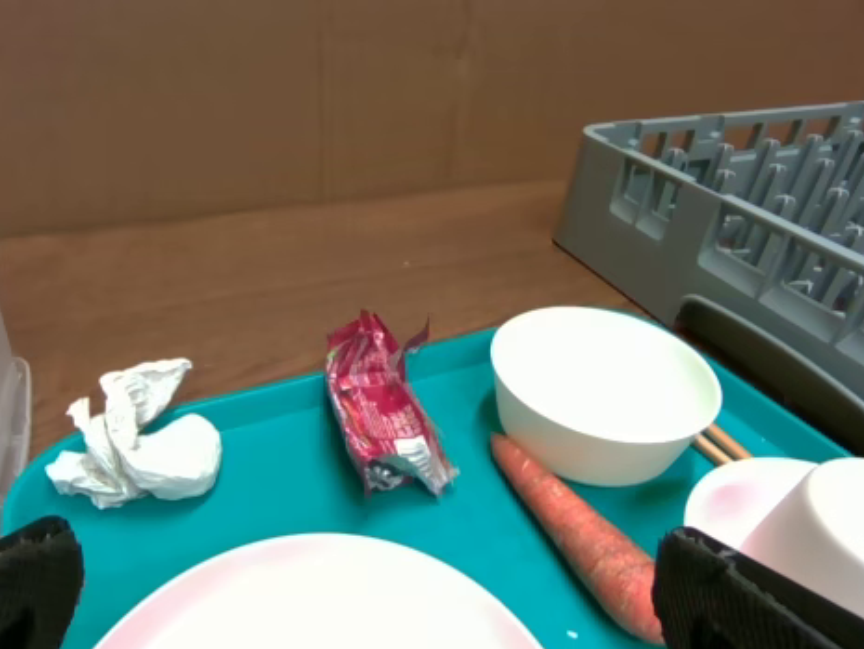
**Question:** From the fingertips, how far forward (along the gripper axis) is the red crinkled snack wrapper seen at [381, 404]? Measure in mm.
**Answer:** 224 mm

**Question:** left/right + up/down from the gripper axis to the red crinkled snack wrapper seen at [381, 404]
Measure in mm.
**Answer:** 7 mm to the right and 116 mm down

